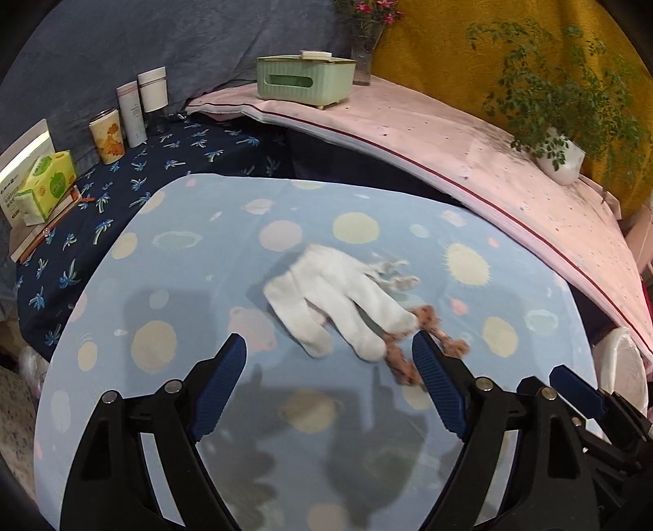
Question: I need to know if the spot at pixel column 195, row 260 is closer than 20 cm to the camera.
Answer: nope

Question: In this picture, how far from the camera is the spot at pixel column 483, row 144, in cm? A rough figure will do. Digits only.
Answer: 47

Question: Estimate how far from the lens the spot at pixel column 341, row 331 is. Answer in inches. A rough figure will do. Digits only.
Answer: 8

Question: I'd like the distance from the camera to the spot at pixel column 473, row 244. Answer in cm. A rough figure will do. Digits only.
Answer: 28

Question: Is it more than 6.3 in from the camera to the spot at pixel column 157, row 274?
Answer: yep

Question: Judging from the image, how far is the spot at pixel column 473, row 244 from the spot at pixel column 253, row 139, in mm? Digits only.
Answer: 472

